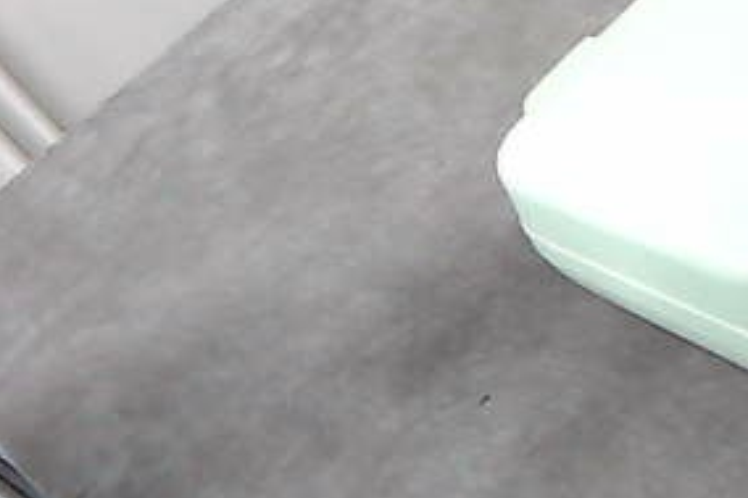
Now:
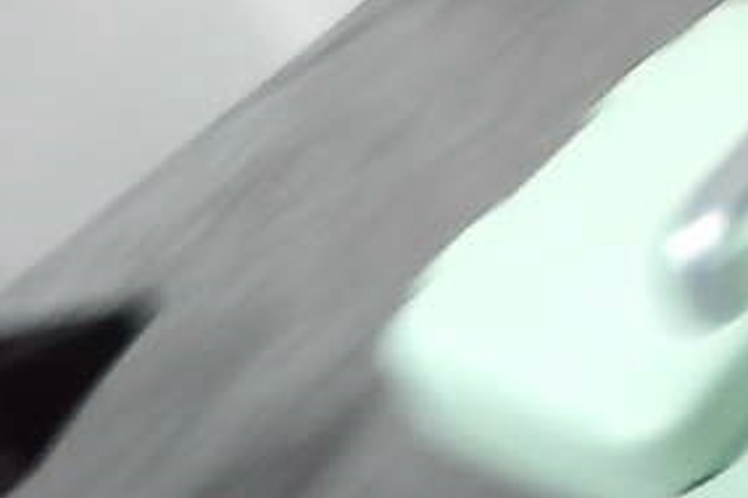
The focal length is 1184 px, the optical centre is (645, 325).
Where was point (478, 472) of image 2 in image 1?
[580, 306]
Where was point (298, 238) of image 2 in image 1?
[394, 61]
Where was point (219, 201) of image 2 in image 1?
[313, 21]
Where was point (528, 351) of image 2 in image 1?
[640, 182]
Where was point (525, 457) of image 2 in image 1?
[633, 291]
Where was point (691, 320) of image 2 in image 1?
out of view
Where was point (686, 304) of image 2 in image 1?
out of view
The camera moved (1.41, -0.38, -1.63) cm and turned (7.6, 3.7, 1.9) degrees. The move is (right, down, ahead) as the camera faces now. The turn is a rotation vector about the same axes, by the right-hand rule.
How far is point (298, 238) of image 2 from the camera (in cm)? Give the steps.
Same point in image 1: (394, 61)
Lens distortion: small
Corrected for the turn = (394, 61) rotated by (-7.6, -3.7, -1.9) degrees = (313, 229)
Shift in x = 313 - 298 = 15 px
Pixels from centre = 313 - 645 = -332 px
Depth = (focal length * move right - pixels from centre * move ahead) / shift = (1184 * 1.41 - (-332) * (-1.63)) / 15 = (1669.44 - 541.16) / 15 = 1128.28 / 15 = 75.2 cm
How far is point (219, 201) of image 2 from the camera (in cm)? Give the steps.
Same point in image 1: (313, 21)
Lens distortion: small
Corrected for the turn = (313, 21) rotated by (-7.6, -3.7, -1.9) degrees = (231, 192)
Shift in x = 231 - 219 = 12 px
Pixels from centre = 231 - 645 = -414 px
Depth = (focal length * move right - pixels from centre * move ahead) / shift = (1184 * 1.41 - (-414) * (-1.63)) / 12 = (1669.44 - 674.82) / 12 = 994.62 / 12 = 82.9 cm
